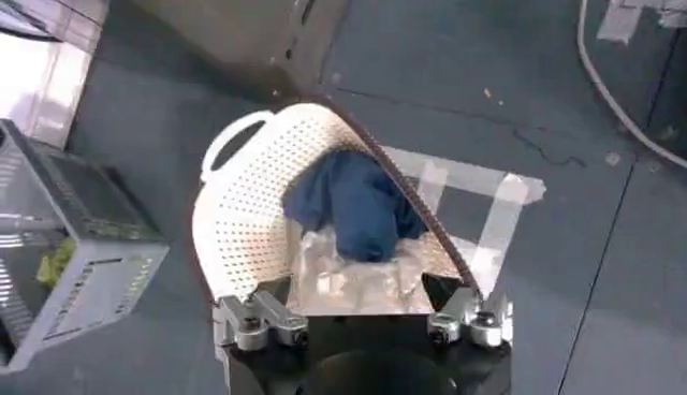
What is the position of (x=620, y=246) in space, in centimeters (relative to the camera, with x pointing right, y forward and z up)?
(37.0, 47.0, -5.9)

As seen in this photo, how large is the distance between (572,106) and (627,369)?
1.178 feet

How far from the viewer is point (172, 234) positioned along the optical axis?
29.79 inches

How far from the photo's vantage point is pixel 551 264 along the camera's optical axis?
1.636 ft

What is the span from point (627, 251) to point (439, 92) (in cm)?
35.0

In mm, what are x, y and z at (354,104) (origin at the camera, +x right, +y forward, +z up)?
(19, 644, 177)

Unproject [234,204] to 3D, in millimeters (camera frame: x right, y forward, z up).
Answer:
(-161, 518, -3)

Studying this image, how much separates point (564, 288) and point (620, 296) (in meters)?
0.065

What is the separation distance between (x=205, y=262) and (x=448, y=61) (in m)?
0.487

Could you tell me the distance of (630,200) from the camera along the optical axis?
0.471 m

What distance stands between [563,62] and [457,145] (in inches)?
7.42

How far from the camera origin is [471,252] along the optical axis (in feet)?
1.769

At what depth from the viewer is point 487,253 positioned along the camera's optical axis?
1.744 feet

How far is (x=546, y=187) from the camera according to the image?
511 mm

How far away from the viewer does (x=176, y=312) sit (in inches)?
28.78

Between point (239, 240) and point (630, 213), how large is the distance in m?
0.542

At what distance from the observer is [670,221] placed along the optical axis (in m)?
0.452

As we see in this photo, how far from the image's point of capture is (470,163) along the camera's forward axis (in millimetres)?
555
